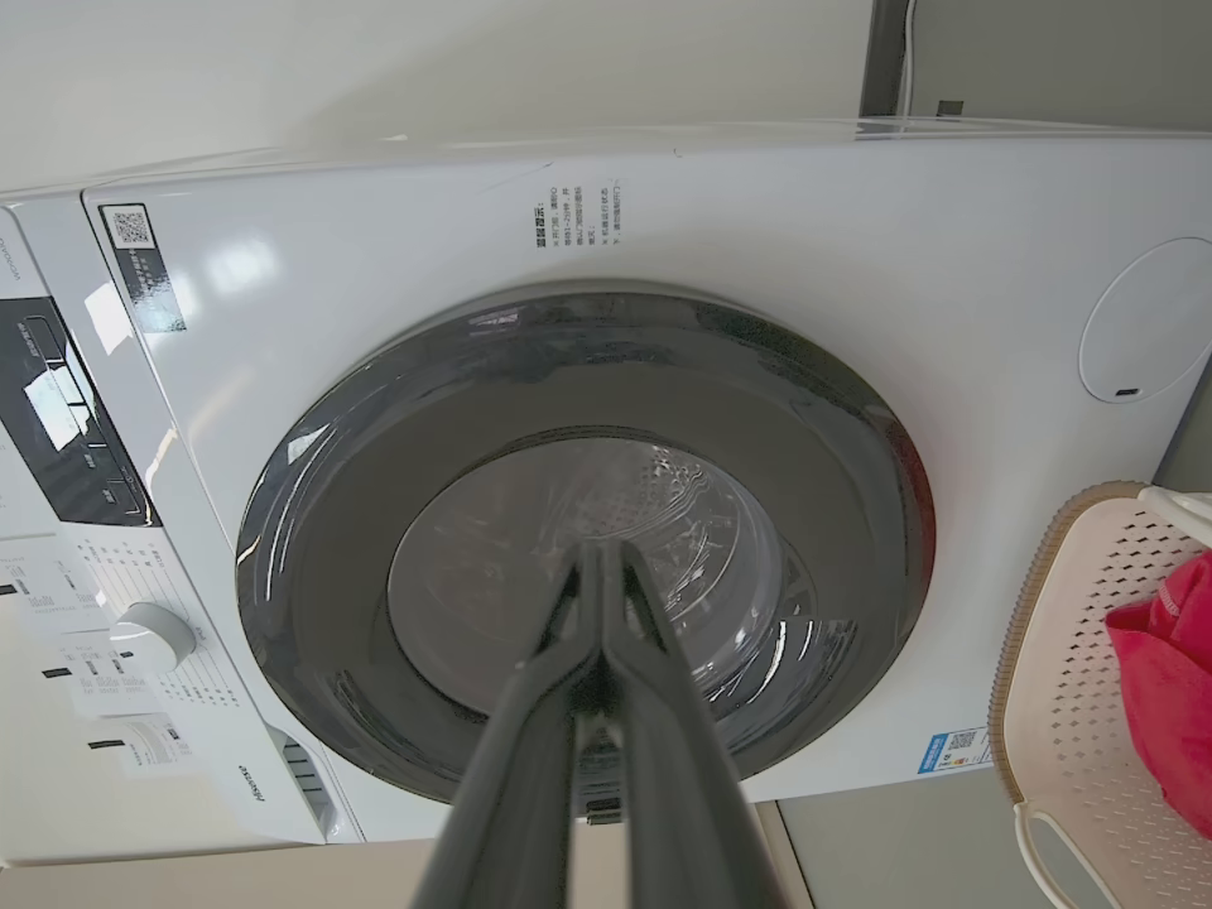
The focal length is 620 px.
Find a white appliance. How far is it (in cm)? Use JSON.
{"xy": [778, 345], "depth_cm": 36.7}
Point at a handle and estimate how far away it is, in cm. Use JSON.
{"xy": [1210, 525], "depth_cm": 33.3}
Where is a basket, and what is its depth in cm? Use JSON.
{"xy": [1131, 528], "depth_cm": 41.9}
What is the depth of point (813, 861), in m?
1.432
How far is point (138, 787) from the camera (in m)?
1.413
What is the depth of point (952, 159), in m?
0.372
